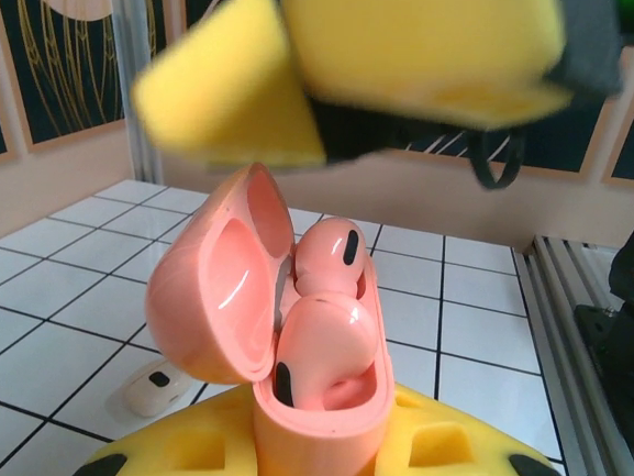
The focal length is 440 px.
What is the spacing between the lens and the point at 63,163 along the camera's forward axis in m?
0.679

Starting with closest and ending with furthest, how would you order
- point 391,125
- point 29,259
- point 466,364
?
1. point 391,125
2. point 466,364
3. point 29,259

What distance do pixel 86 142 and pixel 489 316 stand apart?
0.677 meters

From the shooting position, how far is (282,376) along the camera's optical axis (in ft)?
0.207

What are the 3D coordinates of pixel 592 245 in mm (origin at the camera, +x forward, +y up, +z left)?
(703, -12, -440)

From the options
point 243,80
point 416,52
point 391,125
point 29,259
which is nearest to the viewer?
point 416,52

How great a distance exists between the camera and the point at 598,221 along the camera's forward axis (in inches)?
27.20

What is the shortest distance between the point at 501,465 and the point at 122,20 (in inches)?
34.16

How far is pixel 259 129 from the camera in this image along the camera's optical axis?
0.393 feet

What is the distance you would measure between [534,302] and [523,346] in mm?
101

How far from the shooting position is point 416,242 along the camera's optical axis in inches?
26.38

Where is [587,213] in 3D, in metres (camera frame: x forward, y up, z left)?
(0.691, 0.038, -0.423)

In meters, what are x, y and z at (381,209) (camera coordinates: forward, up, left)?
(0.778, 0.050, -0.115)

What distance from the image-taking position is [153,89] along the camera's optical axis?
0.097 meters

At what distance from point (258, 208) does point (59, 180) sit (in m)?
0.722

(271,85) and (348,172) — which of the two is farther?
(348,172)

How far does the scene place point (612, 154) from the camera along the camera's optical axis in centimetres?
64.9

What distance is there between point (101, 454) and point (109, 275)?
52.2cm

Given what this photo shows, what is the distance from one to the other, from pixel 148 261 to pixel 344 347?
554mm

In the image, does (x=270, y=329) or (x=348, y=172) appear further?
(x=348, y=172)

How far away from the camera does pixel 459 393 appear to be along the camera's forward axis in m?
0.399

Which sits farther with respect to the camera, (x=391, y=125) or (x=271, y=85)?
(x=391, y=125)

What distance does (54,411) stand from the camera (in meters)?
0.344
